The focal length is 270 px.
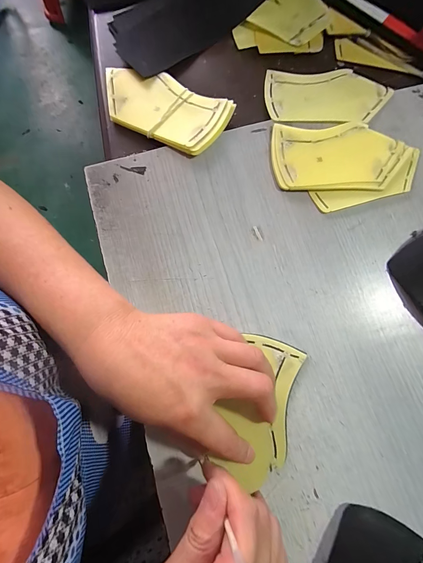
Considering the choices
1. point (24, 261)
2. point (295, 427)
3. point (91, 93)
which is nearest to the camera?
point (24, 261)

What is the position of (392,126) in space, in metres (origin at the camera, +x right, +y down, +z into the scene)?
(0.202, -0.174, 0.308)

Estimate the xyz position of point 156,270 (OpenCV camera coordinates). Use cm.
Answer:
(-5.4, -1.1, 26.5)

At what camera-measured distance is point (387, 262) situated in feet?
0.902

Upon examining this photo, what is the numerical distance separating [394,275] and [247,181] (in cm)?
17.6

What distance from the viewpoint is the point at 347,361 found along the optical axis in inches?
9.95

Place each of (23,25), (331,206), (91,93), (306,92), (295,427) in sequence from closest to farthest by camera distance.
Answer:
(295,427) < (331,206) < (306,92) < (91,93) < (23,25)

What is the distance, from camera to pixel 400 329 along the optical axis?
10.30 inches

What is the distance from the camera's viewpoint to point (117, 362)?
0.607 ft

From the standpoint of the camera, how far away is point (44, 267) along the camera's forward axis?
0.208 m

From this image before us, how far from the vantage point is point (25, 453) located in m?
0.152

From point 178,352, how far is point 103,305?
66 mm

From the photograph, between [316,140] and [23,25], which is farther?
[23,25]

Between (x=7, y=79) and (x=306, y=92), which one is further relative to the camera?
(x=7, y=79)

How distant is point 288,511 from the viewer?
224mm

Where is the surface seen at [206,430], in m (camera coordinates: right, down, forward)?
(-0.004, 0.099, 0.180)

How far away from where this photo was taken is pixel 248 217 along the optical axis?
0.279 m

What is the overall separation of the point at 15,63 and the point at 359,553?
182.9 centimetres

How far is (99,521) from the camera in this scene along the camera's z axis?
314 mm

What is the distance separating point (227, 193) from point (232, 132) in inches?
2.90

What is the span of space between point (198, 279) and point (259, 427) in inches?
5.59

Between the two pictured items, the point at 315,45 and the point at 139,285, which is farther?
the point at 315,45

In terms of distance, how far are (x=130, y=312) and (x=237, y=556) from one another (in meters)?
0.161
